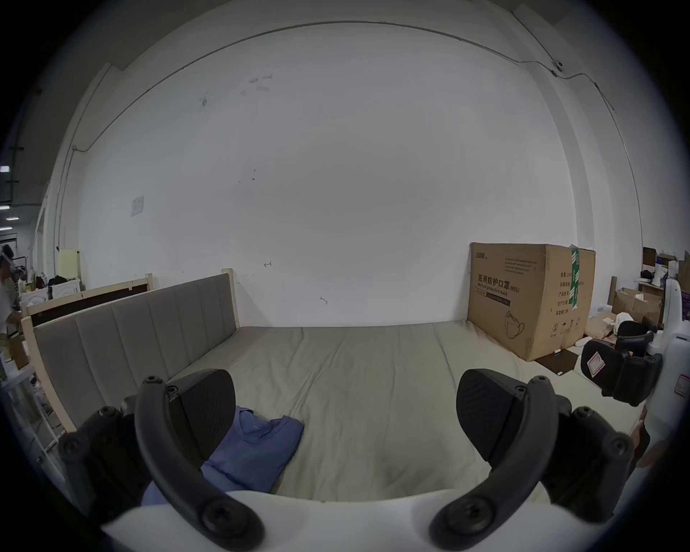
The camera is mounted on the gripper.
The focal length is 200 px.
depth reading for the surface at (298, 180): 1.106m
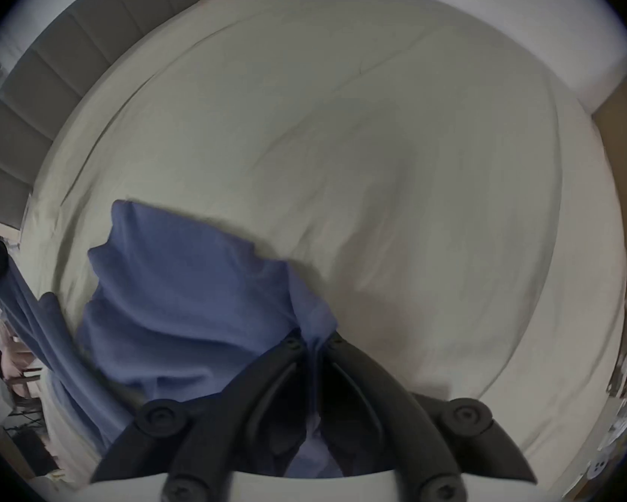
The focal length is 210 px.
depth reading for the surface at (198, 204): 0.126m
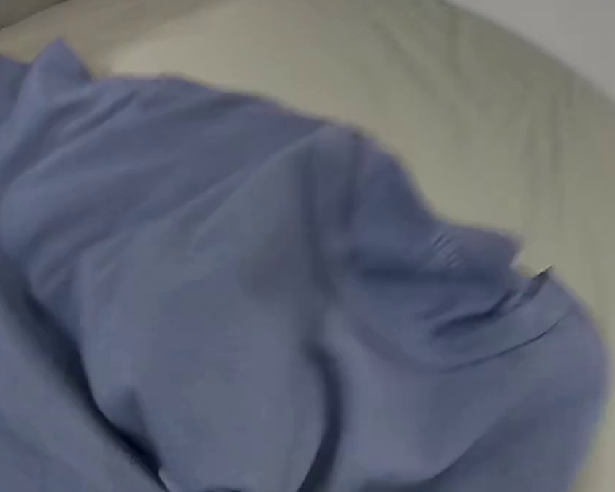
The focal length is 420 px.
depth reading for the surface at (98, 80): 0.262m
